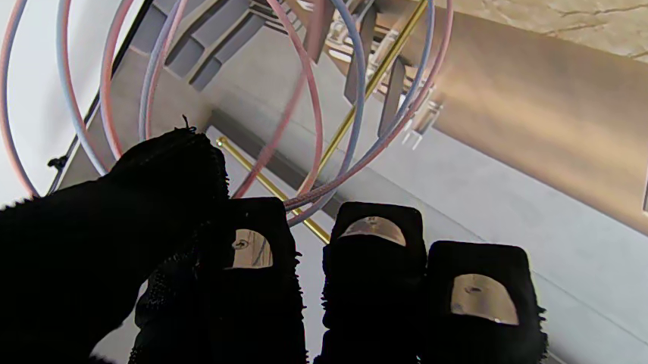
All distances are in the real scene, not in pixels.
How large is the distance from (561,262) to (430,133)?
209mm

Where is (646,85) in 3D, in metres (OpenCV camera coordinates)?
(0.313, -0.094, 0.450)

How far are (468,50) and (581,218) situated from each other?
0.777 ft

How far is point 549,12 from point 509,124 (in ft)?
0.42

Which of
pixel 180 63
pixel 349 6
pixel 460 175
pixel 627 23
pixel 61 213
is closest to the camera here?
pixel 61 213

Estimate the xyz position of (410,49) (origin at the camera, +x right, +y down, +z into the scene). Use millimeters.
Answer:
(115, -182, 595)

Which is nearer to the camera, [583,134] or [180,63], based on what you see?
[583,134]

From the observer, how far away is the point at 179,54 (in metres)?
0.93

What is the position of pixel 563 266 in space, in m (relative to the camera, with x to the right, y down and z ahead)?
(0.248, 0.090, 0.467)

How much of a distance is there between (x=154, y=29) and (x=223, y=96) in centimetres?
26.0

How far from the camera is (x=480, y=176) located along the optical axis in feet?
1.72

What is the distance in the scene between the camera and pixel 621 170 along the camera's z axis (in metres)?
0.45

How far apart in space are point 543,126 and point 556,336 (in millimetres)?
225

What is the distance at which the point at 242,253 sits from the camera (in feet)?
0.30

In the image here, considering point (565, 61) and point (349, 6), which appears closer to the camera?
point (565, 61)

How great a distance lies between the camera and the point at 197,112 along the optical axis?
0.85 m

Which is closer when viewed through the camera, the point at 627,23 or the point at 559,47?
the point at 627,23

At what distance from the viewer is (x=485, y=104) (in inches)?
20.96

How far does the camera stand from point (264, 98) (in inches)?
29.24

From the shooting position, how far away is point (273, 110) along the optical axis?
0.72 metres

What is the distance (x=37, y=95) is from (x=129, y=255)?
168.6 cm

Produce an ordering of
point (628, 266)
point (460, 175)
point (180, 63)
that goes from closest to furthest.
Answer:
point (628, 266) → point (460, 175) → point (180, 63)

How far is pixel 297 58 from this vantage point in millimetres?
726
